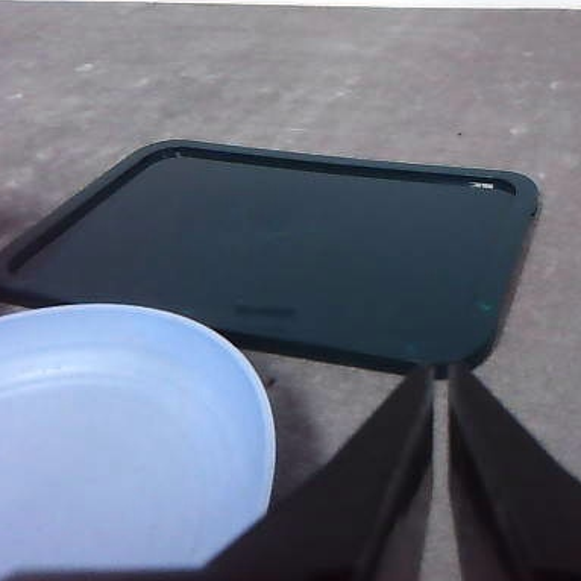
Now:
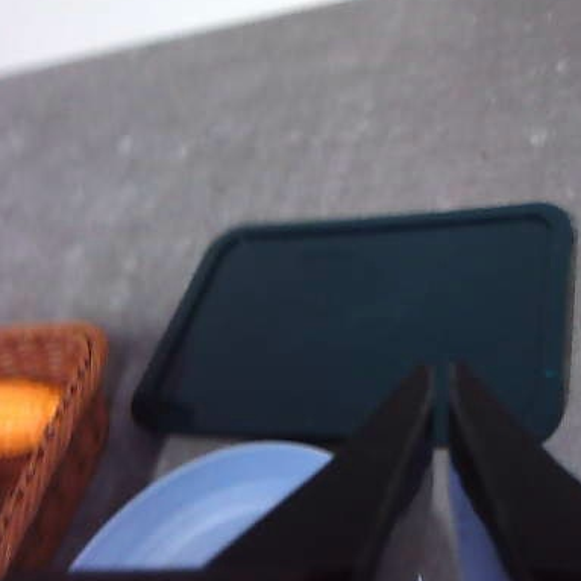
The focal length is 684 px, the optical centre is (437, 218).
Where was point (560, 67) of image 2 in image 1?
[553, 85]
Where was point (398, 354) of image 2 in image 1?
[316, 268]
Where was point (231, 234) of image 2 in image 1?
[167, 146]
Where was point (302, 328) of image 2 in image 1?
[215, 231]
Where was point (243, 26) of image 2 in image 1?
[245, 9]
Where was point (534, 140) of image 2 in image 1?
[514, 131]
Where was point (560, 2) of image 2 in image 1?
[563, 43]
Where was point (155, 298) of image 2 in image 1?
[59, 184]
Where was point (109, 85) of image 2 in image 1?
[90, 26]
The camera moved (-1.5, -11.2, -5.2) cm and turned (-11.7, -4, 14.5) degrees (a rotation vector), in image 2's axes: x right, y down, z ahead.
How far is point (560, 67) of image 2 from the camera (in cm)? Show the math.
Same point in image 1: (553, 85)
Lens distortion: small
Corrected for the turn = (553, 85) rotated by (11.7, 4, -14.5) degrees = (553, -104)
Parallax in y = -104 - 67 = -171 px
Pixels from centre = -104 - 218 = -322 px
Depth = (focal length × move down - pixels from centre × move ahead) / parallax = (684 × (-11.2) - (-322) × (-5.2)) / (-171) = (-7660.8 - 1674.4) / (-171) = -9335.2 / (-171) = 54.6 cm
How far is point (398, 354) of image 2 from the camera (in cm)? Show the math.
Same point in image 1: (316, 268)
Lens distortion: small
Corrected for the turn = (316, 268) rotated by (11.7, 4, -14.5) degrees = (363, 152)
Parallax in y = 152 - 354 = -202 px
Pixels from centre = 152 - 218 = -66 px
Depth = (focal length × move down - pixels from centre × move ahead) / parallax = (684 × (-11.2) - (-66) × (-5.2)) / (-202) = (-7660.8 - 343.2) / (-202) = -8004 / (-202) = 39.6 cm
